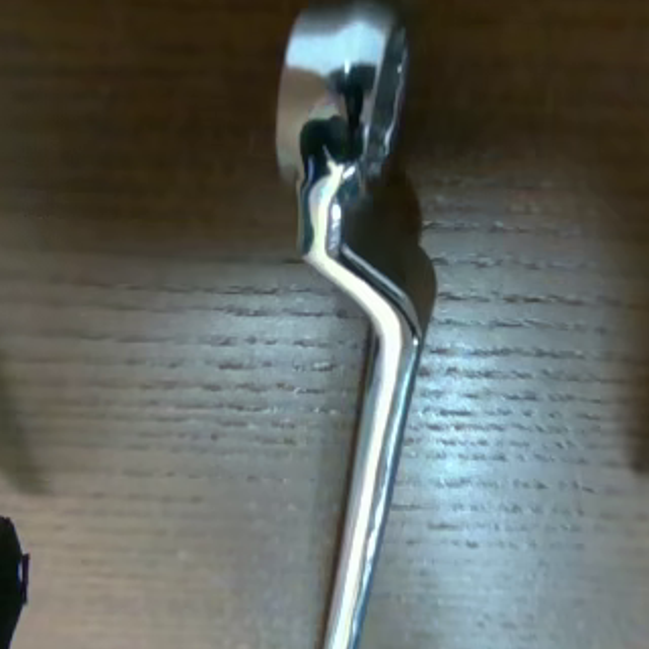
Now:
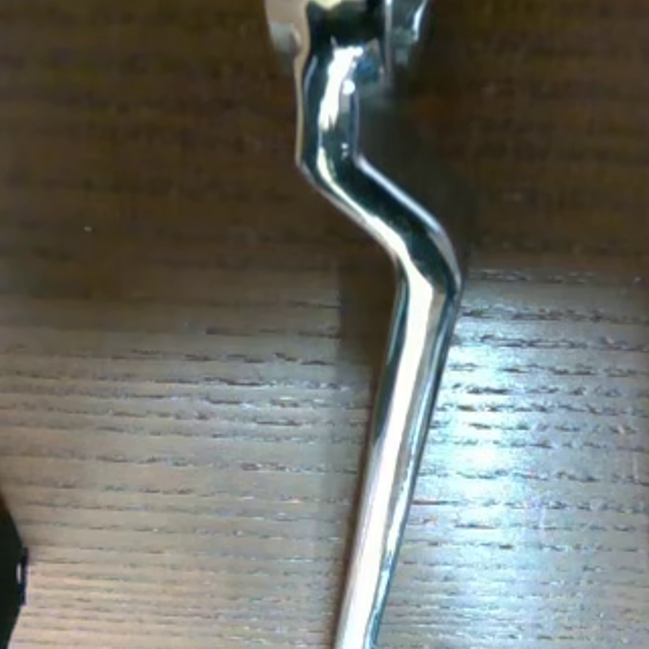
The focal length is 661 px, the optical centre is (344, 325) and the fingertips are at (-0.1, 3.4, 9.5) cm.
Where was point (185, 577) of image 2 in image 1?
[195, 575]
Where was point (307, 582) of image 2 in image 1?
[301, 579]
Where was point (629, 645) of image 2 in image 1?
[583, 633]
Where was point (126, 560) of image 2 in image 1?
[145, 561]
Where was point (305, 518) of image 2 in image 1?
[300, 522]
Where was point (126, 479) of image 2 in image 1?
[147, 490]
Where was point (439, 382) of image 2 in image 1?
[411, 407]
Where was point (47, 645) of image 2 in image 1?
[67, 638]
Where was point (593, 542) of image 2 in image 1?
[546, 541]
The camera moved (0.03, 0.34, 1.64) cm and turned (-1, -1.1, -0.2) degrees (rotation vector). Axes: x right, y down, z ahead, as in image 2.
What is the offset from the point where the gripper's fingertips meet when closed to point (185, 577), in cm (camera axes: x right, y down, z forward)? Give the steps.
Match in image 1: (195, 575)
Lens distortion: small
Corrected for the turn = (195, 575) rotated by (1, 1.1, 0.2) degrees = (208, 560)
Parallax in x = 208 − 185 = 23 px
Pixels from centre = 208 − 344 = -136 px
Depth = (focal length × move right − pixels from centre × move ahead) / parallax = (661 × 0.03 − (-136) × 1.64) / 23 = (19.83 − (-223.04)) / 23 = 242.87 / 23 = 10.6 cm
Right of the camera = (x − centre x) × depth / focal length = (185 − 344) × 10.6 / 661 = -2.5 cm
Down from the camera = (y − centre y) × depth / focal length = (577 − 325) × 10.6 / 661 = 4.0 cm
From the fingertips = (right, down, depth) − fingertips = (-2.5, 4.0, 10.6) − (-0.1, 3.4, 9.5) = (-2.4, 0.6, 1.1) cm
Would the fingertips close on that exact spot? maybe
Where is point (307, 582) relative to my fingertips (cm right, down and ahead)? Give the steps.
Match in image 1: (301, 579)
Lens distortion: small, but there's too little parallax to triangulate reliably
Depth by eye ≈ 10.2 cm
Right of the camera = (x − centre x) × depth / focal length = (307 − 344) × 10.2 / 661 = -0.6 cm
Down from the camera = (y − centre y) × depth / focal length = (582 − 325) × 10.2 / 661 = 4.0 cm
From the fingertips = (right, down, depth) − fingertips = (-0.6, 4.0, 10.2) − (-0.1, 3.4, 9.5) = (-0.5, 0.6, 0.7) cm
Would the fingertips close on that exact spot? yes
